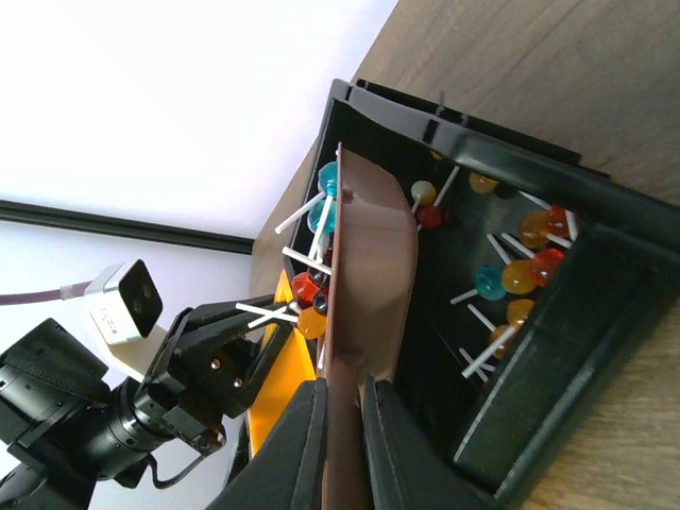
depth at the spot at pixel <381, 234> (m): 0.111
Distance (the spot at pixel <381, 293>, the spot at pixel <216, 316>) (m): 0.208
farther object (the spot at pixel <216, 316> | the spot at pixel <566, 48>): spot at pixel <216, 316>
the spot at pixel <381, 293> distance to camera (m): 0.109
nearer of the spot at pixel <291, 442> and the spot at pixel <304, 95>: spot at pixel <291, 442>
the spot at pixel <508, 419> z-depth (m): 0.130
